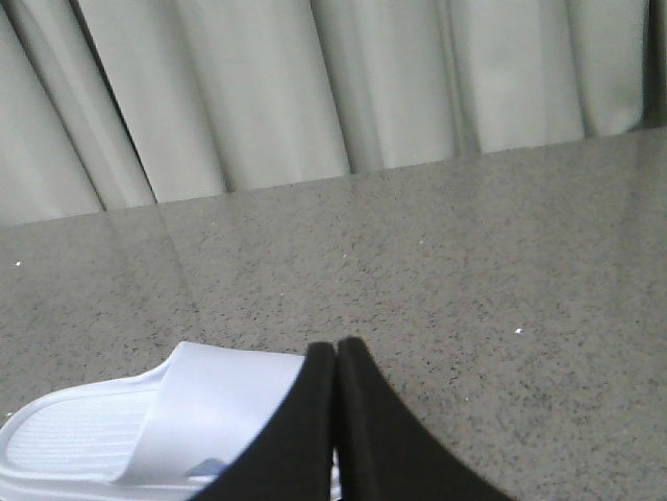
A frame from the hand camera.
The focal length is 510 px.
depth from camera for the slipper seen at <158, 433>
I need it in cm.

approx. 25.8 centimetres

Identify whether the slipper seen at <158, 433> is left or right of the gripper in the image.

left

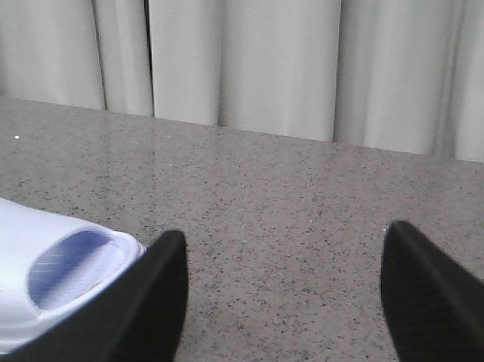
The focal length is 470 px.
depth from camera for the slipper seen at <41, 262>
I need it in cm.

approx. 27.2 centimetres

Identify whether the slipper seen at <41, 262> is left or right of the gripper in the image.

left

